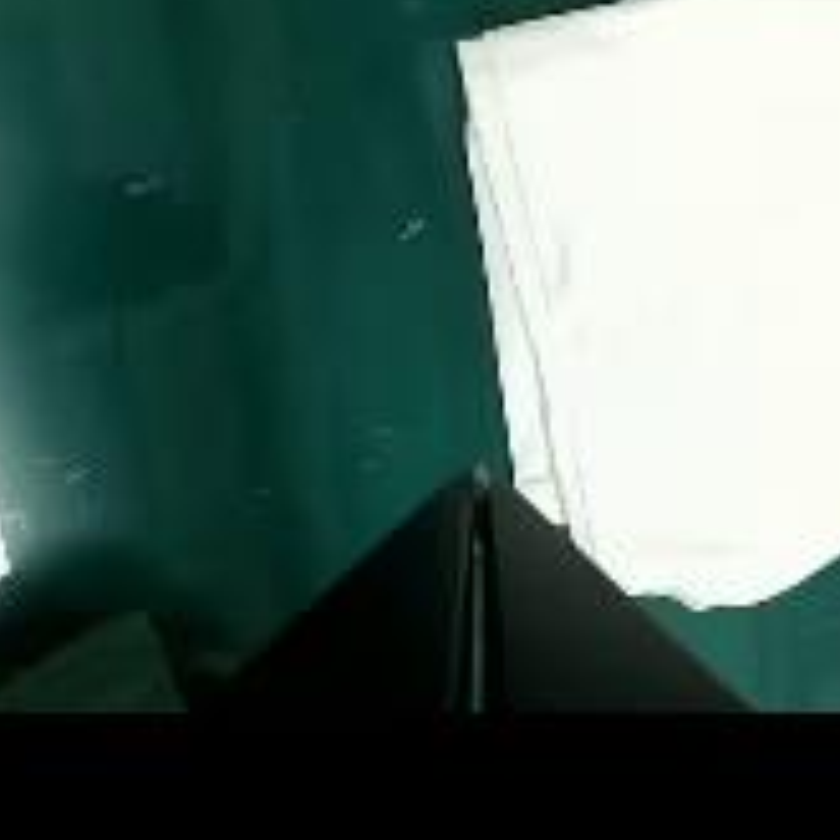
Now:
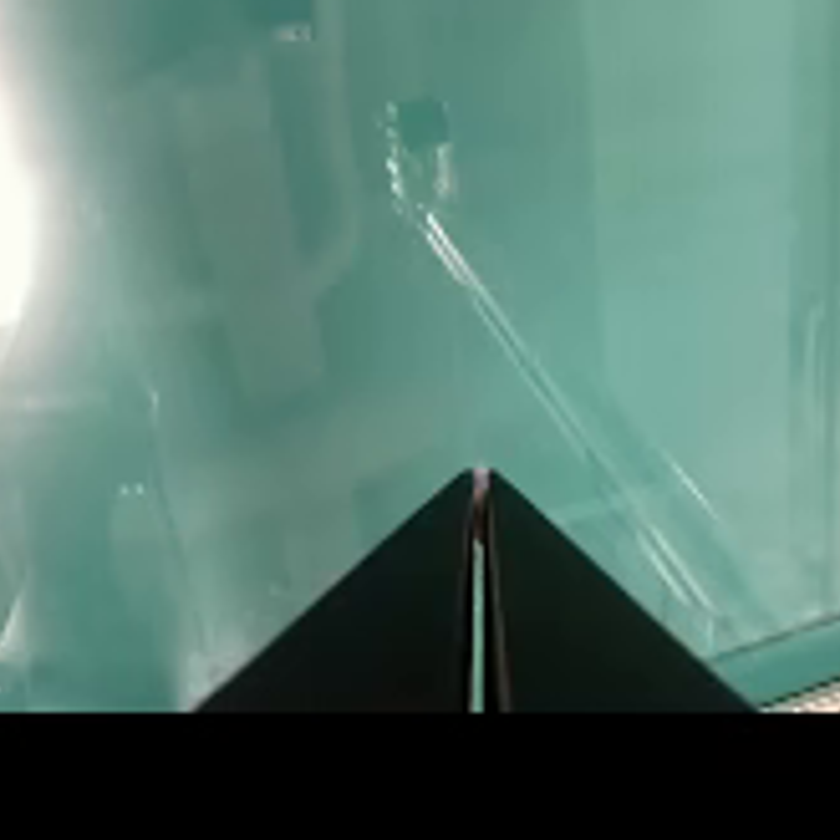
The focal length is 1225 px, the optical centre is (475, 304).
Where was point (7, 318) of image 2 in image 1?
out of view
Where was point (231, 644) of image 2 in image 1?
out of view
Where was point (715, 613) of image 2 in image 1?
out of view
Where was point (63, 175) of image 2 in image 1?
out of view
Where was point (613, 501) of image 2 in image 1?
out of view
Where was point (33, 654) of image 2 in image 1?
out of view
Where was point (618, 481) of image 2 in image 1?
out of view
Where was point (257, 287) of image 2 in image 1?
out of view
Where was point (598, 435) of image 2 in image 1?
out of view
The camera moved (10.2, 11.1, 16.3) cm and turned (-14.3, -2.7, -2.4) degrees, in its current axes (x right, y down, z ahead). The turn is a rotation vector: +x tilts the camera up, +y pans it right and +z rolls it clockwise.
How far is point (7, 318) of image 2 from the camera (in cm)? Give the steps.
Match in image 1: out of view, so can't triangulate
Estimated depth ≈ 29.3 cm
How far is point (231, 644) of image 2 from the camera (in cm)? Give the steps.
Match in image 1: out of view, so can't triangulate
Estimated depth ≈ 35.5 cm
